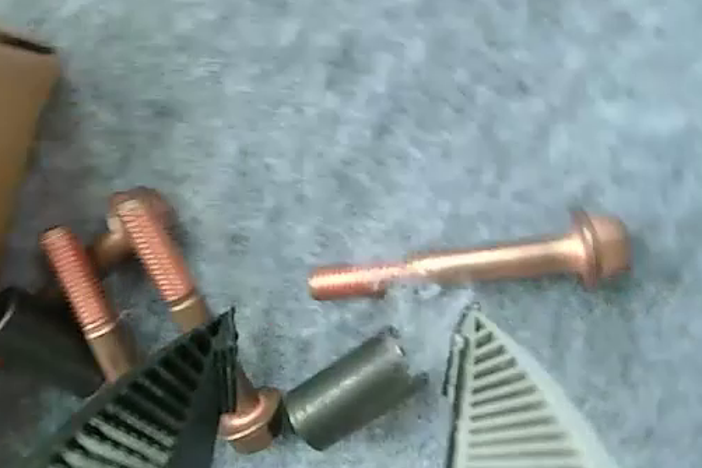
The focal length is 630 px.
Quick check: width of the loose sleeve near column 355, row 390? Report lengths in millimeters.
17 mm.
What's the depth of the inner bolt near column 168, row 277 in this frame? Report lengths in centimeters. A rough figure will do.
16 cm.
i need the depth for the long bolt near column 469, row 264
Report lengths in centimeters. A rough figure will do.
16 cm.
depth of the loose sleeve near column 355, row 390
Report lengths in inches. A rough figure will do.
6 in.
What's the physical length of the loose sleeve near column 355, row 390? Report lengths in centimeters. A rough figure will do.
4 cm.
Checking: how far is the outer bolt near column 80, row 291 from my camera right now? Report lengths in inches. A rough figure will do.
7 in.
